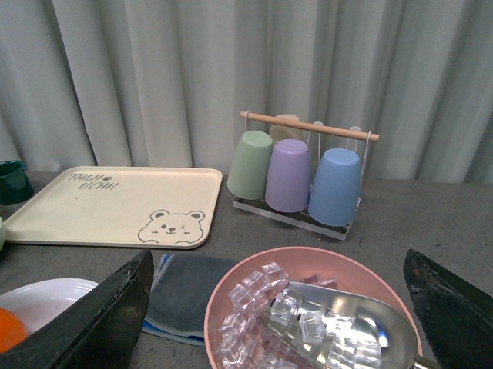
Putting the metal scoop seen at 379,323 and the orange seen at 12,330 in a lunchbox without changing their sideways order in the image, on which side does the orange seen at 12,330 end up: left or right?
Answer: left
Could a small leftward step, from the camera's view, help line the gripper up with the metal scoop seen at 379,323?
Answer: no
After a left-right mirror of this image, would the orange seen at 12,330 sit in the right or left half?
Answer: right
